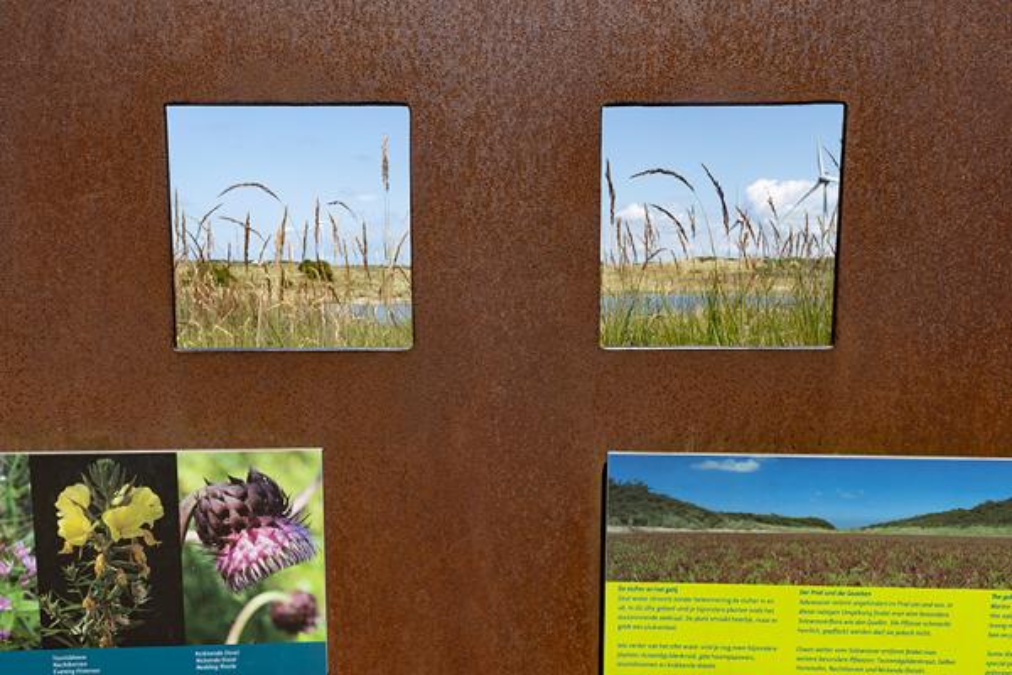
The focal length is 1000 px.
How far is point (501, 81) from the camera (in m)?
0.78
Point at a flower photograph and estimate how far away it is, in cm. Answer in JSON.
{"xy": [107, 549], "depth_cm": 81.5}
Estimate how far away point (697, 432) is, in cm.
80.6
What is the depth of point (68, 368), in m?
0.79
